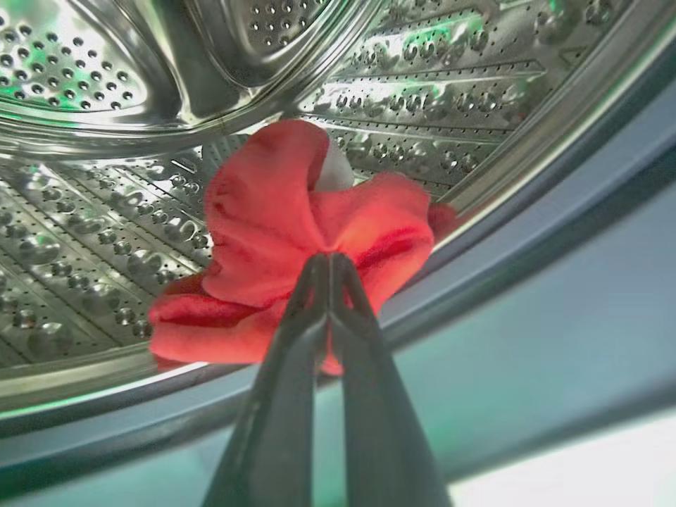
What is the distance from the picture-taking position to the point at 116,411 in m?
0.147

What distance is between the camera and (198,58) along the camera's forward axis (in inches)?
12.93

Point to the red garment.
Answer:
(282,233)

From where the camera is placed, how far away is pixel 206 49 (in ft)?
1.070

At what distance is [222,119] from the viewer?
1.225 feet

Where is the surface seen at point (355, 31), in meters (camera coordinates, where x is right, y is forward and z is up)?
(0.017, 0.336, 0.219)

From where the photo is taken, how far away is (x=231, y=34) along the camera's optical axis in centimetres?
32.4

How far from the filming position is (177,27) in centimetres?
30.0

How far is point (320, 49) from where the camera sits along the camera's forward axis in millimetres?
354

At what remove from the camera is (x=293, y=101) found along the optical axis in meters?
0.382

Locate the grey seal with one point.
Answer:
[620, 120]
